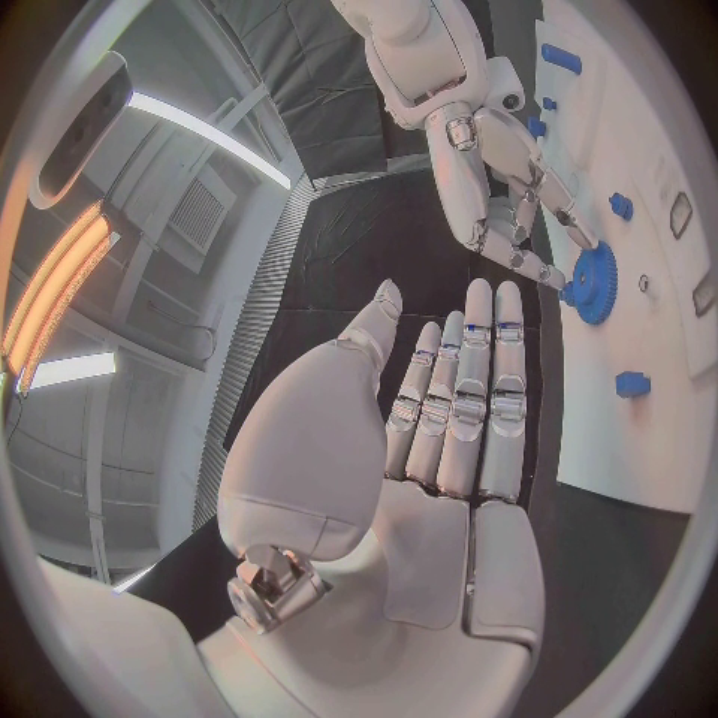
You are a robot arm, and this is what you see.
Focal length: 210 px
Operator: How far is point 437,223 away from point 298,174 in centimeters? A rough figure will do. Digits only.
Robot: 159
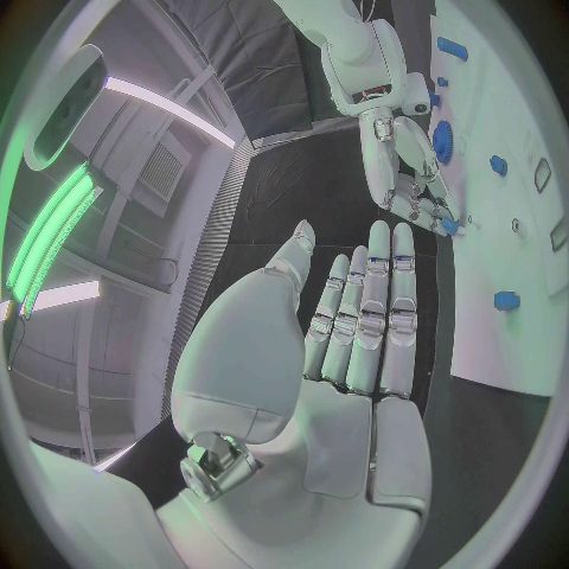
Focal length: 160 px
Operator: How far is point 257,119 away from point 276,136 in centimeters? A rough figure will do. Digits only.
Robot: 24
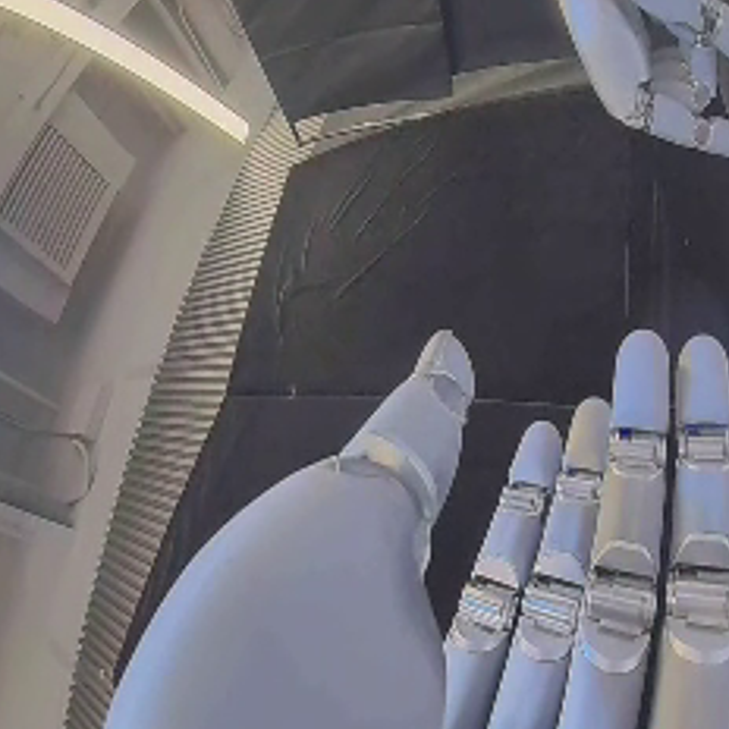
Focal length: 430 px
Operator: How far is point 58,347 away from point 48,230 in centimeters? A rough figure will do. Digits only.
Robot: 43
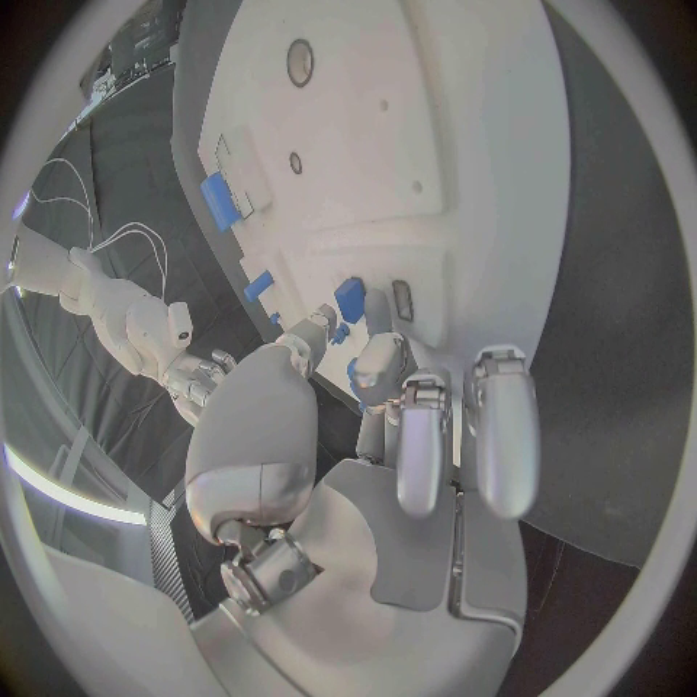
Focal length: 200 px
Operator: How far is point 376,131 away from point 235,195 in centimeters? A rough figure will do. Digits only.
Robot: 17
